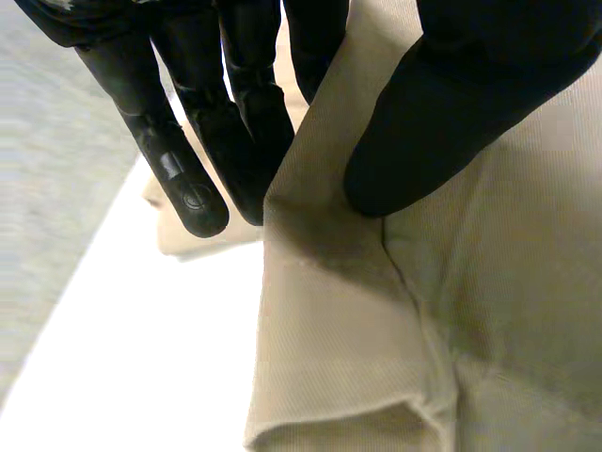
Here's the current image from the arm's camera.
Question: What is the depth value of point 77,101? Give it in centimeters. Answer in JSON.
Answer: {"value_cm": 61.7}

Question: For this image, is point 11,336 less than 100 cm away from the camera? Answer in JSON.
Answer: {"value": true}

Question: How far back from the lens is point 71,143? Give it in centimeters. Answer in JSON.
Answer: {"value_cm": 62.0}

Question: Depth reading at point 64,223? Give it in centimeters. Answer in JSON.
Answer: {"value_cm": 63.1}

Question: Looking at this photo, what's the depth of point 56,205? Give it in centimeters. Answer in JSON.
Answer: {"value_cm": 62.1}

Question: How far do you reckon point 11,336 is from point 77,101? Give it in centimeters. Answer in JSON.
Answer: {"value_cm": 40.8}

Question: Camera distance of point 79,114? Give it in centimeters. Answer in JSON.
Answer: {"value_cm": 62.2}

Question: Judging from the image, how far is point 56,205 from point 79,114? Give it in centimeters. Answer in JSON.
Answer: {"value_cm": 16.0}

